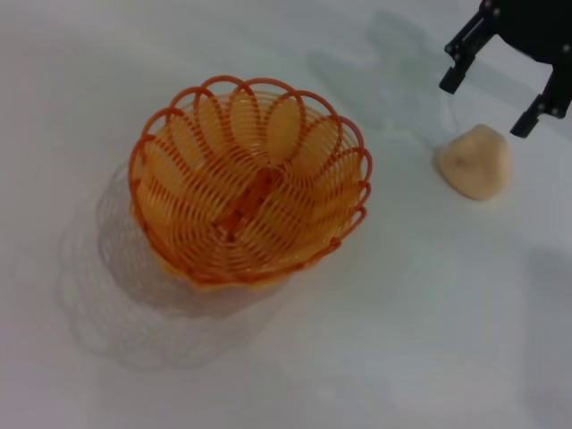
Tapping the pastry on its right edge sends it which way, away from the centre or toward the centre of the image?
Toward the centre.
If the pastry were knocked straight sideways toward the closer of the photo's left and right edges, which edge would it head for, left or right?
Right.
